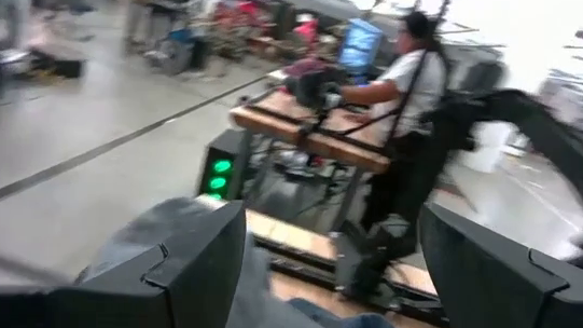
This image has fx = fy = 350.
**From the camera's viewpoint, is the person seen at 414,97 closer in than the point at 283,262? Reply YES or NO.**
NO

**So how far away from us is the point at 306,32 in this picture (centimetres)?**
About 236.6 cm

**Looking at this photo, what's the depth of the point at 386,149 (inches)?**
About 69.2 in

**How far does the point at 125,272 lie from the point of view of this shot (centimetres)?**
About 6.6 cm

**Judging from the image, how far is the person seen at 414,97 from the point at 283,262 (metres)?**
About 1.223 m

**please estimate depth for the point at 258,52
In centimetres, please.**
About 582.2 cm

